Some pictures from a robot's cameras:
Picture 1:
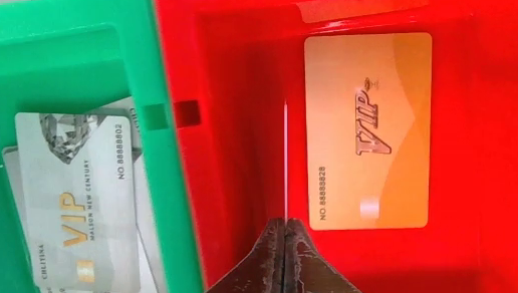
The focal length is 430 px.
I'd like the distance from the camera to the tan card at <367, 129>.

18.4 centimetres.

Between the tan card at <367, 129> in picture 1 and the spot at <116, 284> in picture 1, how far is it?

14.0 centimetres.

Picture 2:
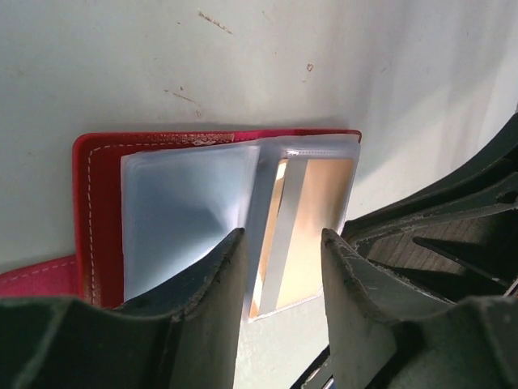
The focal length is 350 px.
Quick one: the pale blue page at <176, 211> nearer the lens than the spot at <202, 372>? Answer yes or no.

No.

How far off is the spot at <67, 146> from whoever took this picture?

10.7 centimetres.

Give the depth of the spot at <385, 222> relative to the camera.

17.8 centimetres.

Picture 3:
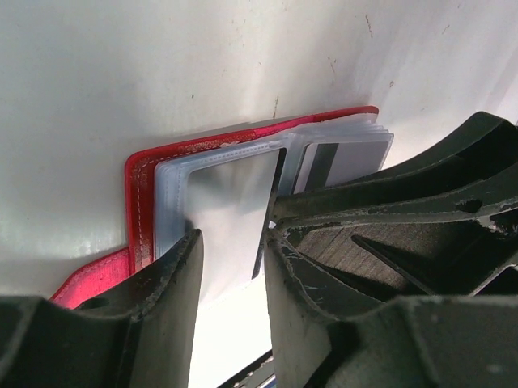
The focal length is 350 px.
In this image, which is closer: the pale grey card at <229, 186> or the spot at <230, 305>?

The pale grey card at <229, 186>.

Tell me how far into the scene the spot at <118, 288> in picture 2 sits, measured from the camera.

13.1 centimetres.

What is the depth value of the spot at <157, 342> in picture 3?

6.6 centimetres.

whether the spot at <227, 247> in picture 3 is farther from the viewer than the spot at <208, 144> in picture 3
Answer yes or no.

Yes.

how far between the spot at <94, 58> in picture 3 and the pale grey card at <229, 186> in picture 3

7.3 centimetres.

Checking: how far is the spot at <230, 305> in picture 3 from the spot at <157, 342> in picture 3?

16.3 centimetres.

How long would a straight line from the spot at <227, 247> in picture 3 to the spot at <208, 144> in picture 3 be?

5.7 centimetres.

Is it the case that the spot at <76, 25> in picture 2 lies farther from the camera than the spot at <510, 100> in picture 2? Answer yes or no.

No.

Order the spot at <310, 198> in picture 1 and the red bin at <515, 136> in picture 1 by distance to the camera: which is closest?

The red bin at <515, 136> in picture 1.

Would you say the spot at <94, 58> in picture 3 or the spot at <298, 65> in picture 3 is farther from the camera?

The spot at <298, 65> in picture 3.

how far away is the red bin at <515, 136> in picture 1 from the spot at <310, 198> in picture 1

8.6 centimetres.

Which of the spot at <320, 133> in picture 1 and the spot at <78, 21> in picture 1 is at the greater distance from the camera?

The spot at <320, 133> in picture 1.

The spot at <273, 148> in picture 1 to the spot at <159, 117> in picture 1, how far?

7.9 centimetres.

